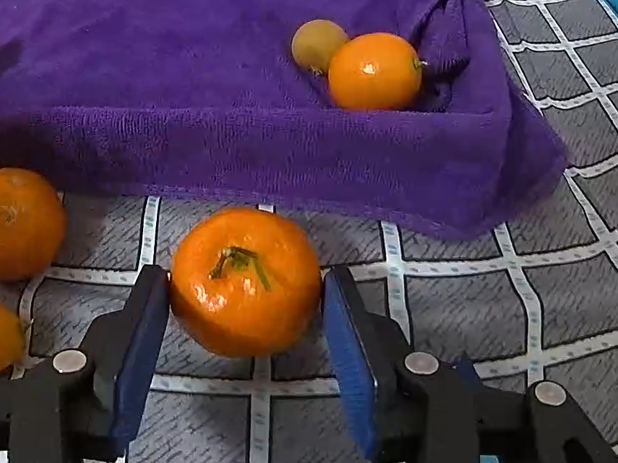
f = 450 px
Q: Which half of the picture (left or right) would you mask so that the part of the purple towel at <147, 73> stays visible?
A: right
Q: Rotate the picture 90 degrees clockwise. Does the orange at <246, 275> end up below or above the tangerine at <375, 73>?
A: above
